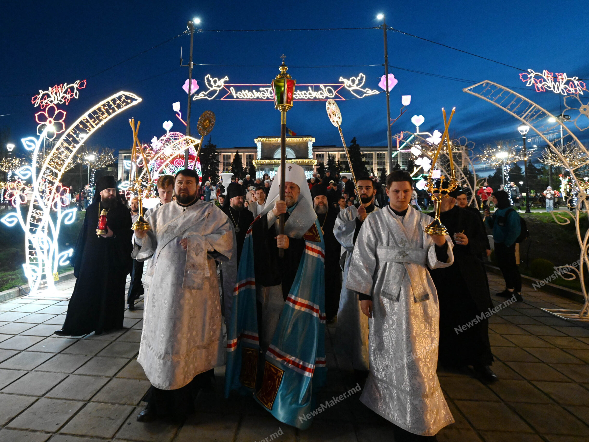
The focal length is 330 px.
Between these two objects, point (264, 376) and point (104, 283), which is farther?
point (104, 283)

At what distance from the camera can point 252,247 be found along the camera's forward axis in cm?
340

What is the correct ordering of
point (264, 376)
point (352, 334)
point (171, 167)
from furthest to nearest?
point (171, 167) → point (352, 334) → point (264, 376)

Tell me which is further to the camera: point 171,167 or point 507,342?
point 171,167

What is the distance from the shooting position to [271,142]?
65378 mm

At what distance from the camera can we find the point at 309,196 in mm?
3648

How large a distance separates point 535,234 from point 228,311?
17038mm

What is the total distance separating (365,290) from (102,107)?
694 cm

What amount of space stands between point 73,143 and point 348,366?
22.6 ft

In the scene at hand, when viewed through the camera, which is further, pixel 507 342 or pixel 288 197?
pixel 507 342

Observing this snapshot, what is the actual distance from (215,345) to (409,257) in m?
2.00

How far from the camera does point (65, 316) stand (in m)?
5.54

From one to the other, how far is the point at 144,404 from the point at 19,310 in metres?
4.53

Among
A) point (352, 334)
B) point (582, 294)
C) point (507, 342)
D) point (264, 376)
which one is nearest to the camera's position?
point (264, 376)

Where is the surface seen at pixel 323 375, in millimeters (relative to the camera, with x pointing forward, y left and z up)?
(3467, -306, -1626)

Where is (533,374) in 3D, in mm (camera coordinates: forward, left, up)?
(3900, -2845, -1821)

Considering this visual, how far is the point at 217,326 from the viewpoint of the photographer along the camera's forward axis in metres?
3.21

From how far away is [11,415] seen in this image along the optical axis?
303 centimetres

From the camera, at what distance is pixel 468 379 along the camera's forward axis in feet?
12.5

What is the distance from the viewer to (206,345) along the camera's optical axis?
10.2 ft

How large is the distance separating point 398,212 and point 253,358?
6.65 feet

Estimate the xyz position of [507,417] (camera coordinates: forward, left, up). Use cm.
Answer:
(308, -200, -185)

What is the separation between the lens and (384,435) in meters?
2.84
